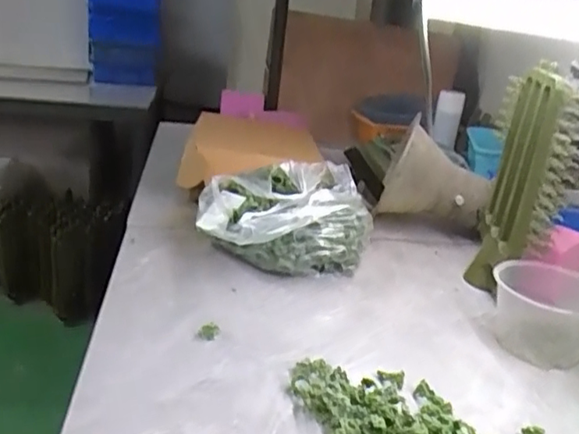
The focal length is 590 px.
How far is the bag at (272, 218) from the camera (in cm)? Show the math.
Edge pixels: (196, 218), (372, 218)
Actual size ~ 27.0 cm
Apparent size = 372 - 196 = 176 px
Depth = focal length * actual size / apparent size = 590 * 27.0 / 176 = 90.5 cm
